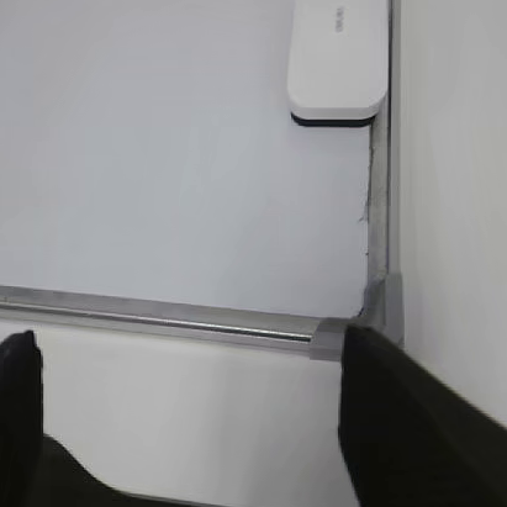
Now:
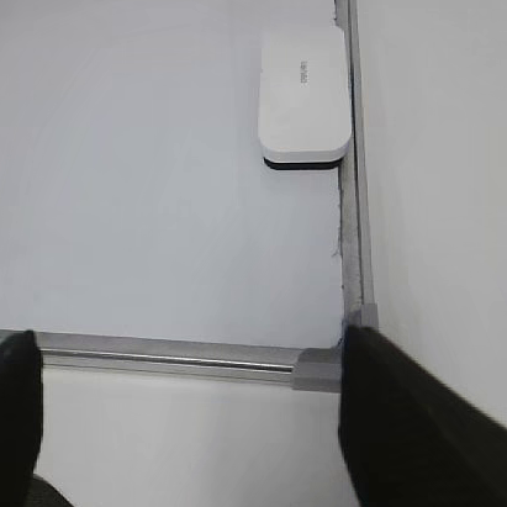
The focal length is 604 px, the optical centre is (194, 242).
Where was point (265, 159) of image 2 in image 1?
[293, 115]
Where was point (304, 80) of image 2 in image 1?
[339, 29]
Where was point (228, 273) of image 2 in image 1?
[248, 236]
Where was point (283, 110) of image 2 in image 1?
[313, 61]
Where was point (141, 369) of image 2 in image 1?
[155, 332]
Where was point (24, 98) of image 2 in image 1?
[41, 40]
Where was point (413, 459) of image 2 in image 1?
on the gripper
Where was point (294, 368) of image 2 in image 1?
[312, 337]
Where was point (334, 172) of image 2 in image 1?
[366, 130]
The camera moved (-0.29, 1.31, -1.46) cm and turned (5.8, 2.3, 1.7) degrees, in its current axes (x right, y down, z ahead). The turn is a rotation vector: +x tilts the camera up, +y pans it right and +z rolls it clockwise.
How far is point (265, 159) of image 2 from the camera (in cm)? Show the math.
In image 1: (293, 115)
Lens distortion: small
Without the rotation = (293, 115) rotated by (-5.8, -2.3, -1.7) degrees = (264, 176)
Disparity in y = 176 - 159 = 17 px
Pixels from centre = 176 - 242 = -66 px
Depth = (focal length · move down - pixels from centre · move ahead) / disparity = (604 · 1.31 - (-66) · (-1.46)) / 17 = (791.24 - 96.36) / 17 = 694.88 / 17 = 40.9 cm
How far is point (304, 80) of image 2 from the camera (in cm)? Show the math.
In image 1: (339, 29)
Lens distortion: small
Without the rotation = (339, 29) rotated by (-5.8, -2.3, -1.7) degrees = (304, 93)
Disparity in y = 93 - 80 = 13 px
Pixels from centre = 93 - 242 = -149 px
Depth = (focal length · move down - pixels from centre · move ahead) / disparity = (604 · 1.31 - (-149) · (-1.46)) / 13 = (791.24 - 217.54) / 13 = 573.7 / 13 = 44.1 cm
